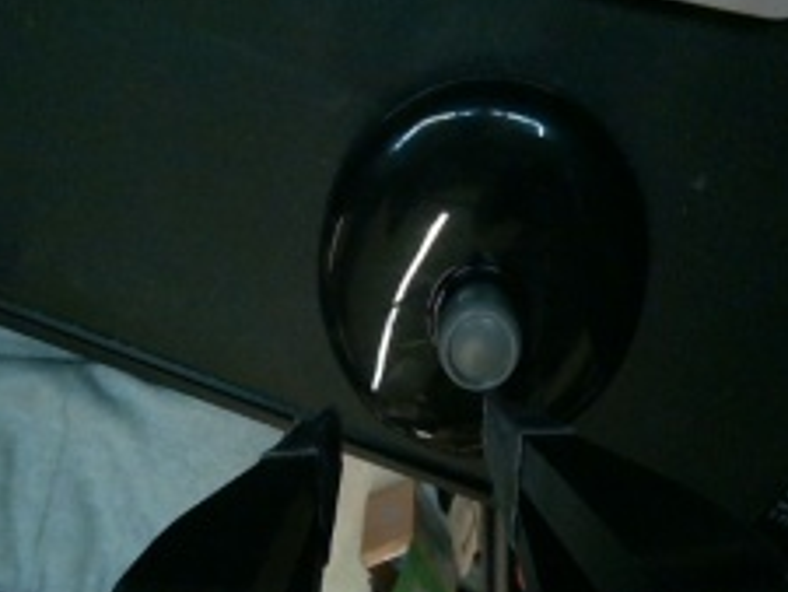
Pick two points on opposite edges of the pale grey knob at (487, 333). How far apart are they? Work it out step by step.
Actual span ≈ 2.6 cm
Endpoints: (440, 349), (516, 324)
Span in pixels = √((516 − 440)² + (349 − 324)²) = 80 px
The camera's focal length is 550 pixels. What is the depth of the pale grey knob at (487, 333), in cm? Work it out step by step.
Distance from the camera = focal length × actual span / span in pixels = 550 × 2.6 / 80 = 17.9 cm
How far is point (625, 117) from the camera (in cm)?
17.2
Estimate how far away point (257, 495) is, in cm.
9.8
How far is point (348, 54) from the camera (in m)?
0.174
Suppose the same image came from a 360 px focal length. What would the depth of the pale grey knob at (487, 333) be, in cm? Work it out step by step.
Distance from the camera = focal length × actual span / span in pixels = 360 × 2.6 / 80 = 11.7 cm
